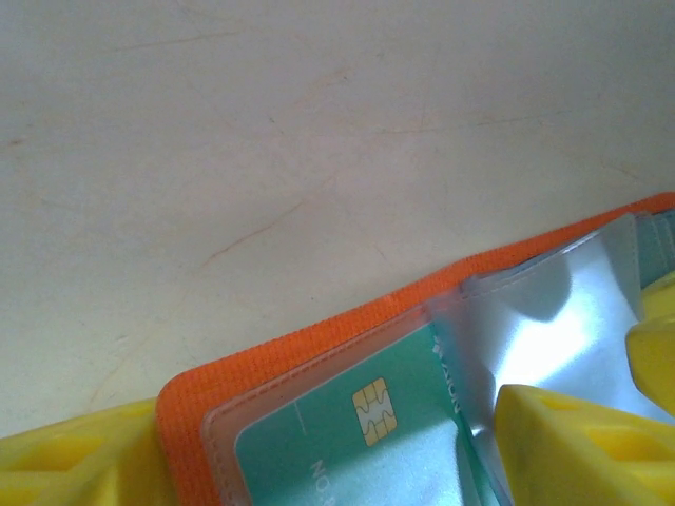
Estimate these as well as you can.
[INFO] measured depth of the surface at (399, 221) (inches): 4
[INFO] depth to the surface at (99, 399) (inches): 3
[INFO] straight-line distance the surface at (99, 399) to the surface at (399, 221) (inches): 3
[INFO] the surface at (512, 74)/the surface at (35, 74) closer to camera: surface at (35, 74)
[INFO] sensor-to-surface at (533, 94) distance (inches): 4
